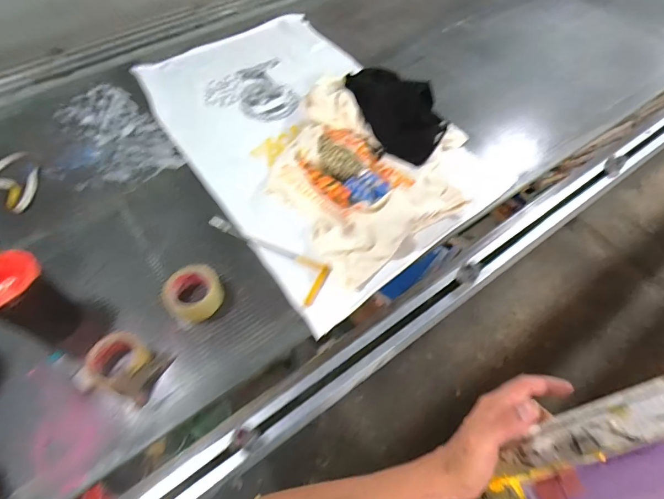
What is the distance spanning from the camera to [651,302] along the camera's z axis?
157.2 centimetres

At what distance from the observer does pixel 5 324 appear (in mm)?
645

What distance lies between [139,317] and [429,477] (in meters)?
0.614

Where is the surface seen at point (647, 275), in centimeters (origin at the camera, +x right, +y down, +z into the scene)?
(129.9, 10.8, 163.3)

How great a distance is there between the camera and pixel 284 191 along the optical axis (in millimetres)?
909

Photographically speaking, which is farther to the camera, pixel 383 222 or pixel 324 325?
pixel 383 222

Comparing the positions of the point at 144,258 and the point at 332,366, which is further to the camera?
the point at 144,258

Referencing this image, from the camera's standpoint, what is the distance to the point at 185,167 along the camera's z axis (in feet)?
3.265

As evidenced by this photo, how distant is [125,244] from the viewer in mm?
847

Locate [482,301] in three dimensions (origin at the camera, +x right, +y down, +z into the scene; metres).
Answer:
(0.623, 0.216, 1.644)

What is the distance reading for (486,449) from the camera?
1.139 feet

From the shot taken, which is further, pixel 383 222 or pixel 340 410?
pixel 340 410

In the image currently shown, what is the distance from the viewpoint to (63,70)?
1046mm

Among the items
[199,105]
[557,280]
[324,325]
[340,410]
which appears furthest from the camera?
[557,280]

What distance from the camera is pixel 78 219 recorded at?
0.861 metres

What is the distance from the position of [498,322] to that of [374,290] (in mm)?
944

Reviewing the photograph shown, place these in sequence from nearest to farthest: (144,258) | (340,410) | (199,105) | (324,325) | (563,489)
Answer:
(563,489) < (324,325) < (144,258) < (199,105) < (340,410)

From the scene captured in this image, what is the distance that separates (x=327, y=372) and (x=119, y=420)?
0.350 metres

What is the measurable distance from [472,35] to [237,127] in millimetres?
855

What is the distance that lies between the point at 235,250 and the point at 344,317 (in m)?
0.281

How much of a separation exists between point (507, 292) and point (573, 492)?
1.369 metres

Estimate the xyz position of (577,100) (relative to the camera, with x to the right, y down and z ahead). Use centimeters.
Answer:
(68.7, -41.8, 111.1)

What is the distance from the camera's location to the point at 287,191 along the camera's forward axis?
904 millimetres
